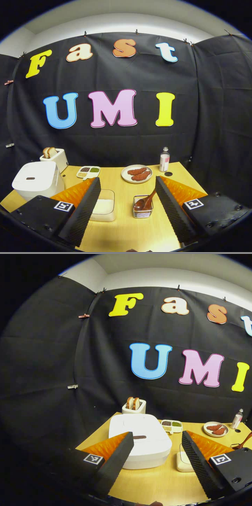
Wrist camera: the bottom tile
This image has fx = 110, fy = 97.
quick check: pixel (108, 319) or pixel (183, 346) closer to cam?
(A) pixel (183, 346)
(B) pixel (108, 319)
(A)
What's the depth to pixel (92, 338)?
(A) 46.9 cm
(B) 94.5 cm
(B)
is pixel (161, 356) further away than 100 cm from cam
(A) No
(B) Yes
(A)
quick check: pixel (150, 417) or pixel (147, 366) closer to cam?
(A) pixel (150, 417)
(B) pixel (147, 366)
(A)
what depth is pixel (213, 455) at
(A) 5.1 cm
(B) 8.7 cm
(C) 14.8 cm
(A)
